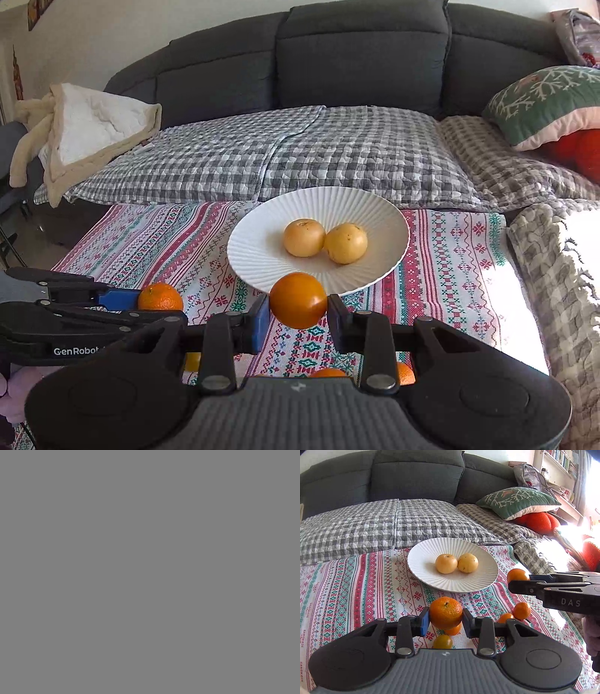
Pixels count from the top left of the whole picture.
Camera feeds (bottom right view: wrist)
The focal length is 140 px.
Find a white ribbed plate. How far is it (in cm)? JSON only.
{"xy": [420, 562], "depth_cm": 31.5}
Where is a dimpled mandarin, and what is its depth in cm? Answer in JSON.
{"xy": [446, 612], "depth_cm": 13.3}
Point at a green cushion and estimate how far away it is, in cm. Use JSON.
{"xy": [517, 500], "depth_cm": 49.5}
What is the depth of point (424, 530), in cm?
41.0
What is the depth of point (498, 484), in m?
0.797
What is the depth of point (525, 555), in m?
0.423
